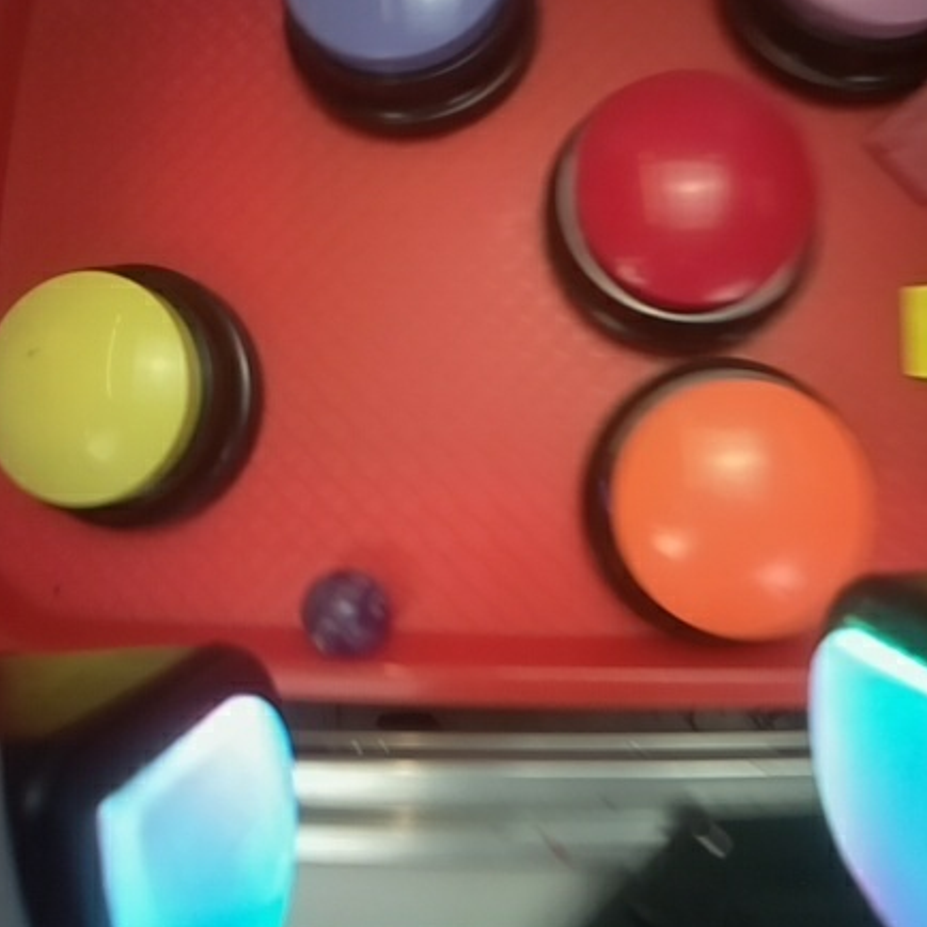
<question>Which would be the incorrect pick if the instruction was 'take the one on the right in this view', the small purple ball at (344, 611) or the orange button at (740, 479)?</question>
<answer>the small purple ball</answer>
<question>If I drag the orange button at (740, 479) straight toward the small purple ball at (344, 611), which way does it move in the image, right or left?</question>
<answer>left</answer>
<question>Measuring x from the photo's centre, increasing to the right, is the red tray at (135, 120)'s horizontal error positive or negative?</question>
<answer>negative</answer>
